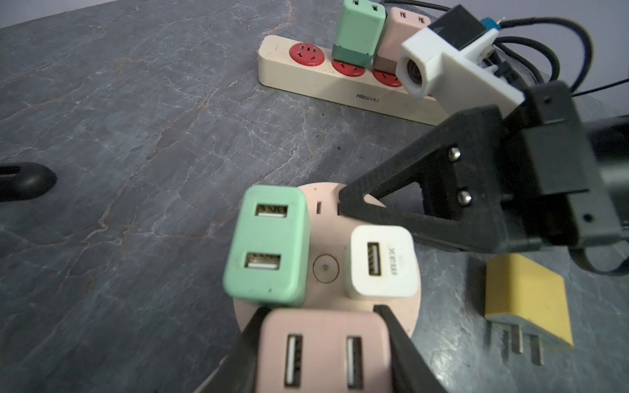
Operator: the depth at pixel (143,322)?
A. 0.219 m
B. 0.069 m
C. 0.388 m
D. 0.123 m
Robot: D. 0.123 m
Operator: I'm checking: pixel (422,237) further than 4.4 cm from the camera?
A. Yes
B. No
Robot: A. Yes
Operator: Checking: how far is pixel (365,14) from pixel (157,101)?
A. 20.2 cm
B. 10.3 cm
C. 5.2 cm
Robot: A. 20.2 cm
